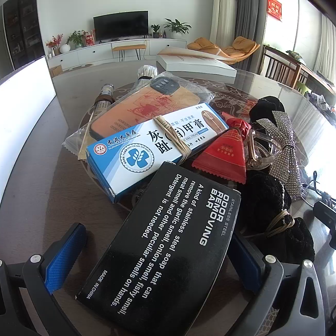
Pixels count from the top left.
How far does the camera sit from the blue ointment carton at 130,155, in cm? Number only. 10.5
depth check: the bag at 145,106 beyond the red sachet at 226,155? yes
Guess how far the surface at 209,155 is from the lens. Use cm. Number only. 12.9
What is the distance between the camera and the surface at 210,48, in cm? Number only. 141.8
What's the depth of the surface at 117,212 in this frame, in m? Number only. 0.115
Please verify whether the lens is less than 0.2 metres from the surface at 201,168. yes
